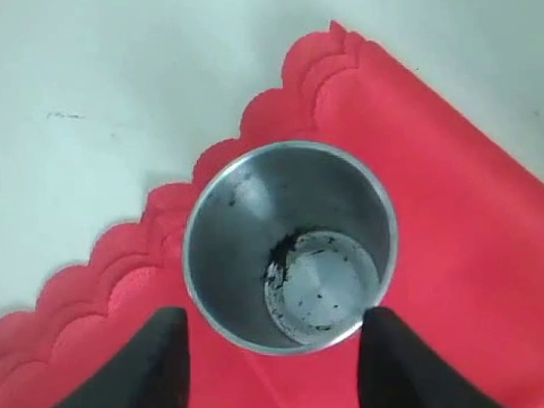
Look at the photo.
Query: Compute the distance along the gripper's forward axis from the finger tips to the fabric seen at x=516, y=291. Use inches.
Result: about 4.1 in
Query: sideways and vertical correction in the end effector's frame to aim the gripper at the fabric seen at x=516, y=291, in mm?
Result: right by 102 mm and down by 47 mm
